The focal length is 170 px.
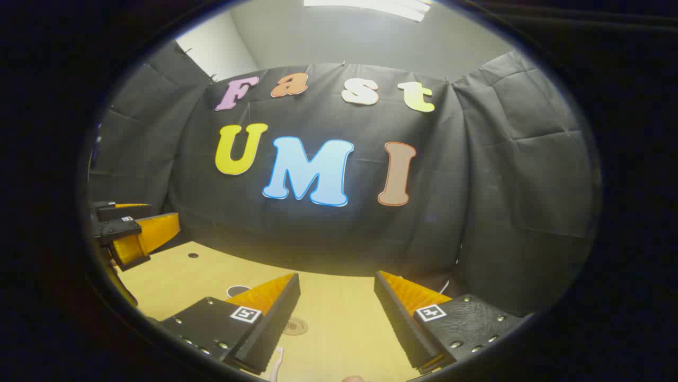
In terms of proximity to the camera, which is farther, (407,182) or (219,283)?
(407,182)

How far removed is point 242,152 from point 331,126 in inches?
17.72

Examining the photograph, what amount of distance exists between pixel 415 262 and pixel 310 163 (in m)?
0.701

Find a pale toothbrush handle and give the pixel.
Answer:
(277, 364)

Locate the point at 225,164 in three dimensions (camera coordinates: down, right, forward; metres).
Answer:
(-0.176, -0.555, 0.682)

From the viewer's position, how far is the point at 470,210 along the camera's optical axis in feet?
2.090

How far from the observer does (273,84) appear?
2.546ft

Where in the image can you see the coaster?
[295,326]

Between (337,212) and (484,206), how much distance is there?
67.6 centimetres

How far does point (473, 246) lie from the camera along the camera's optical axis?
1.855 feet

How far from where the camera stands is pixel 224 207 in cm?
67.1

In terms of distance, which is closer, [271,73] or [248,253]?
[248,253]

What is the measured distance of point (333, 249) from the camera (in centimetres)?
70.5

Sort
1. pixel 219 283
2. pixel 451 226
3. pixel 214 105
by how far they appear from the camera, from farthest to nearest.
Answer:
1. pixel 214 105
2. pixel 451 226
3. pixel 219 283

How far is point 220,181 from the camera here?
2.212ft

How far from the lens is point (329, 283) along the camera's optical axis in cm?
61.4

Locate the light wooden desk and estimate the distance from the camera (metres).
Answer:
(339,318), 0.386 metres

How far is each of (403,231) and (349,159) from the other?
0.427 meters

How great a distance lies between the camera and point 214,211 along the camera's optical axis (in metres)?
0.663

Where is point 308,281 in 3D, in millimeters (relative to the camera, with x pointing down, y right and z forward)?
(393, -126, 600)
